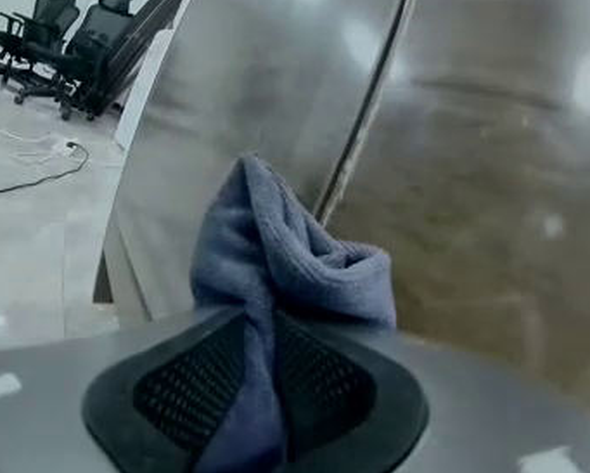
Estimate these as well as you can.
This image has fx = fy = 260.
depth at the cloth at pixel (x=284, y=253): 0.10 meters
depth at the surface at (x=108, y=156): 1.12 meters
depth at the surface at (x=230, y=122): 0.17 meters
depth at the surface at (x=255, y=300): 0.11 meters
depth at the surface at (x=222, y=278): 0.11 meters
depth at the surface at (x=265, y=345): 0.11 meters
